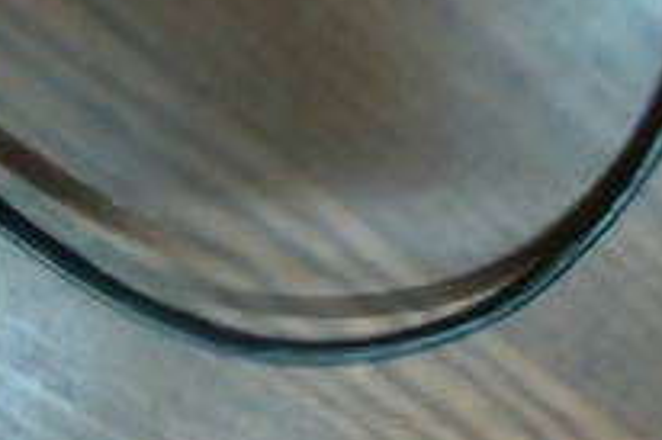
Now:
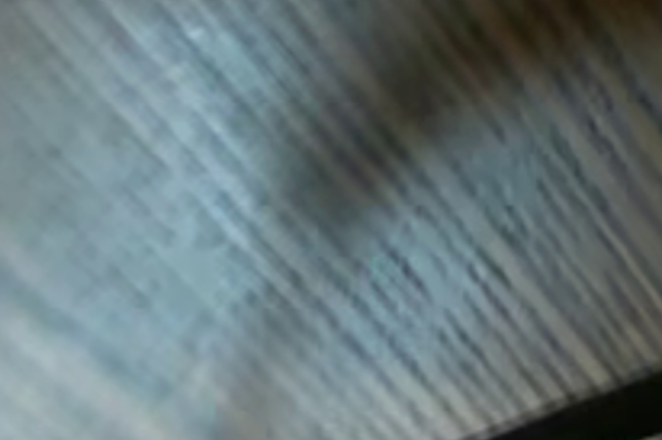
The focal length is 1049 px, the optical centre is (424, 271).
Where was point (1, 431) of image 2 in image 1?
out of view
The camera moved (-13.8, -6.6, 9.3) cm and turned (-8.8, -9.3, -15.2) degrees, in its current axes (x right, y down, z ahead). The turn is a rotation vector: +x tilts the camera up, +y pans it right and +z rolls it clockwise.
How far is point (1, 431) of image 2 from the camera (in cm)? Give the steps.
Same point in image 1: out of view, so can't triangulate
Depth ≈ 14.4 cm
